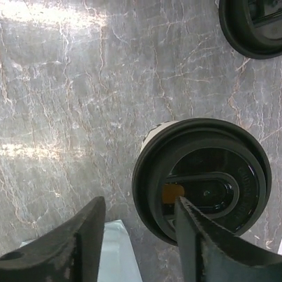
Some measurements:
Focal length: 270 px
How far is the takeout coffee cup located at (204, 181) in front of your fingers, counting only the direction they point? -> The takeout coffee cup located at (204, 181): 0.019 metres.
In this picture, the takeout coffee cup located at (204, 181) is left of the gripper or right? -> right
